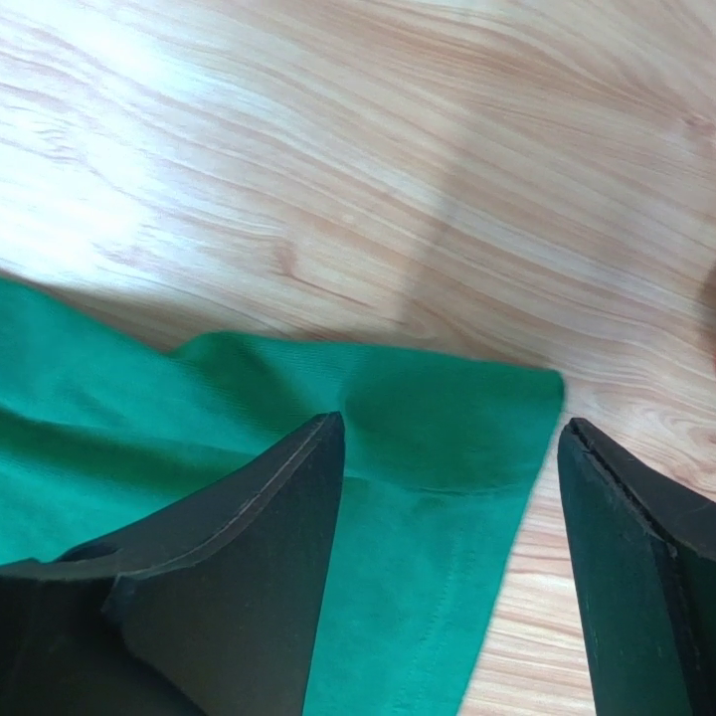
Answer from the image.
Are you pointing at the green cloth at (19, 429) closely enough that the miss is under 50 mm? (yes/no)
Answer: no
Report the depth value at the green cloth at (19, 429). Answer in millimeters. A rough figure will do.
Answer: 153
